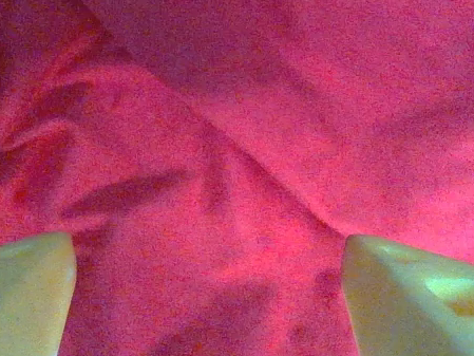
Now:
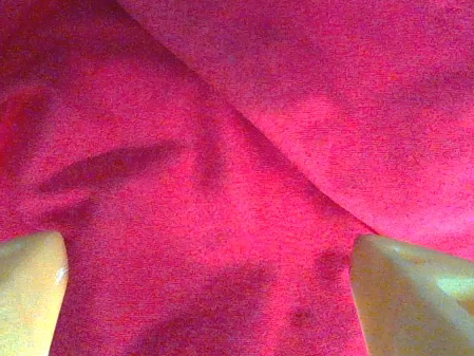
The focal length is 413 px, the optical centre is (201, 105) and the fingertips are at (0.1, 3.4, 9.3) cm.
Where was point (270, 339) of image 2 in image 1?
[272, 350]
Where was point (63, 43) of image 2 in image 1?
[85, 88]
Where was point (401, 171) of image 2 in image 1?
[394, 198]
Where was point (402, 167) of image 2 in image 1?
[395, 194]
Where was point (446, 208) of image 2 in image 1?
[437, 233]
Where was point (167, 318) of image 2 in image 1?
[175, 331]
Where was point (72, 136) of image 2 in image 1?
[92, 167]
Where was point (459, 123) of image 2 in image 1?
[450, 153]
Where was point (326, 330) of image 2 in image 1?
[325, 342]
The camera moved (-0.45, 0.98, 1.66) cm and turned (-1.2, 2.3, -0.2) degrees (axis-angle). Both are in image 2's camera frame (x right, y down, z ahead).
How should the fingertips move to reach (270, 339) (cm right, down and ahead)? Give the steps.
In image 1: (272, 350)
Lens distortion: small
Corrected for the turn = (272, 350) rotated by (1.2, -2.3, 0.2) degrees = (253, 337)
Disparity in x = 253 - 270 = -17 px
Pixels from centre = 253 - 201 = 52 px
Depth = (focal length * move right - pixels from centre * move ahead) / disparity = (413 * (-0.45) - 52 * 1.66) / (-17) = (-185.85 - 86.32) / (-17) = -272.17 / (-17) = 16.0 cm
Right of the camera = (x - centre x) * depth / focal length = (270 - 201) * 16.0 / 413 = 2.7 cm
Down from the camera = (y - centre y) * depth / focal length = (339 - 105) * 16.0 / 413 = 9.1 cm
From the fingertips = (right, down, depth) - fingertips = (2.7, 9.1, 16.0) - (0.1, 3.4, 9.3) = (2.6, 5.7, 6.7) cm
Would the fingertips close on that exact spot? no
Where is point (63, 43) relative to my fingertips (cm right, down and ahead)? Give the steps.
In image 1: (85, 88)
Lens distortion: small
Corrected for the turn = (85, 88) rotated by (1.2, -2.3, 0.2) degrees = (67, 79)
Disparity in y = 79 - 43 = 36 px
Pixels from centre = 79 - 105 = -26 px
Depth = (focal length * move down - pixels from centre * move ahead) / disparity = (413 * 0.98 - (-26) * 1.66) / 36 = (404.74 - (-43.16)) / 36 = 447.9 / 36 = 12.4 cm
Right of the camera = (x - centre x) * depth / focal length = (63 - 201) * 12.4 / 413 = -4.1 cm
Down from the camera = (y - centre y) * depth / focal length = (43 - 105) * 12.4 / 413 = -1.9 cm
From the fingertips = (right, down, depth) - fingertips = (-4.1, -1.9, 12.4) - (0.1, 3.4, 9.3) = (-4.2, -5.3, 3.1) cm
Would the fingertips close on that exact spot? no
